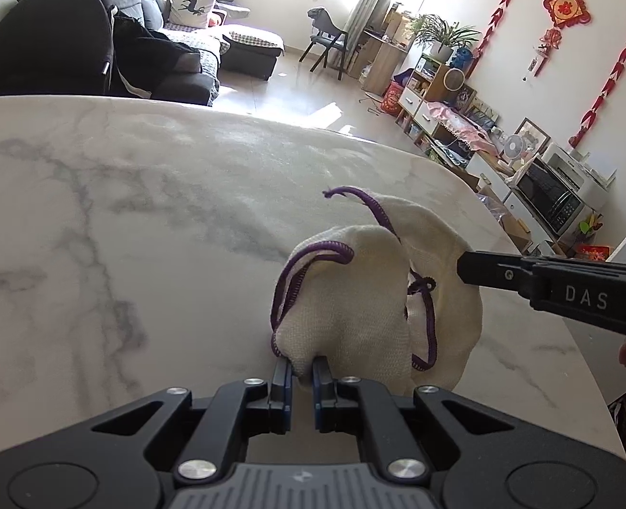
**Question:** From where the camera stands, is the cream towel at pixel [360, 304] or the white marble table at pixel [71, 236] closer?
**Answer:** The cream towel is closer to the camera.

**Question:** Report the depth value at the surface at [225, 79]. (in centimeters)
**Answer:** Its depth is about 277.5 cm.

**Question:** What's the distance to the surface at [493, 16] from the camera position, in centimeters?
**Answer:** Estimated at 247.4 cm.

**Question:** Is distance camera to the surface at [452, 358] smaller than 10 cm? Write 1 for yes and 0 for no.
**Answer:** 0

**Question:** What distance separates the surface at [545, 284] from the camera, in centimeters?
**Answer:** Estimated at 11.9 cm.

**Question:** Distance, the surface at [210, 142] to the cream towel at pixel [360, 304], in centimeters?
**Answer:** They're about 26.9 cm apart.

